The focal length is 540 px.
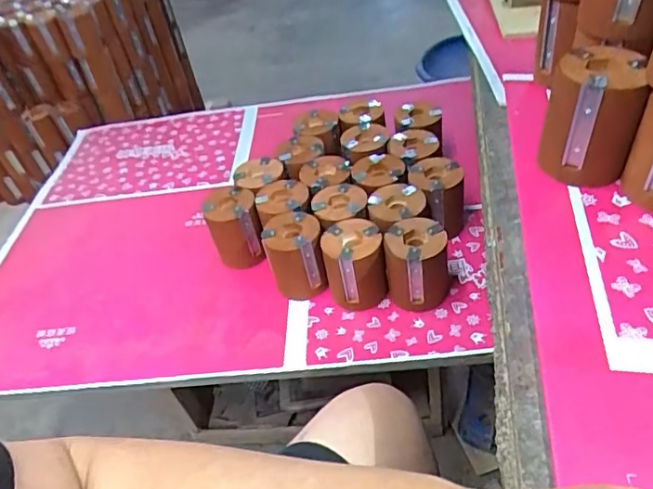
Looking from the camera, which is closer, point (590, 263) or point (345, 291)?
point (590, 263)

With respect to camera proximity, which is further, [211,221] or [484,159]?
[211,221]

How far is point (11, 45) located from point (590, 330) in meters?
1.447

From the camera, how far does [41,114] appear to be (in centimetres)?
142.4

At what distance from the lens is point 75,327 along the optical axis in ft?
2.594

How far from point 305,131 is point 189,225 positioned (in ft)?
0.840

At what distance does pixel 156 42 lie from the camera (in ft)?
5.106

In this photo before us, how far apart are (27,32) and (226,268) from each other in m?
0.941

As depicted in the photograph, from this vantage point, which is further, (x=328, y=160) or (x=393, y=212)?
(x=328, y=160)

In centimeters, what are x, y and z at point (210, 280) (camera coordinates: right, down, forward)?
(-17.9, 5.6, 84.4)

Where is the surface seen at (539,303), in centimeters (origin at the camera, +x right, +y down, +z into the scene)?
(16.5, 4.6, 41.3)

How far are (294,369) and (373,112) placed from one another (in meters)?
0.500

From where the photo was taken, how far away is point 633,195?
485 millimetres

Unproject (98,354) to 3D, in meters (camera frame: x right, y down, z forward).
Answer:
(-0.309, 0.150, 0.743)

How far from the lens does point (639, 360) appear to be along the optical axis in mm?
364

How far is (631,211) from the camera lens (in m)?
0.476

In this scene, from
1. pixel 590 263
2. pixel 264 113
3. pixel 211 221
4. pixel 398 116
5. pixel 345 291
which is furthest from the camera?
pixel 264 113

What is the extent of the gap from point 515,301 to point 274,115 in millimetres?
896

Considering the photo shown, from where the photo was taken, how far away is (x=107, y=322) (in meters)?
0.777

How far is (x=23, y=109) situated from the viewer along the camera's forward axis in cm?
144.7

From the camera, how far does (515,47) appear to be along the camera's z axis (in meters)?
0.762

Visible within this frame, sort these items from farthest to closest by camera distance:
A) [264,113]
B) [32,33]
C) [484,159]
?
[32,33], [264,113], [484,159]

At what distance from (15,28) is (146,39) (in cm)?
31.3
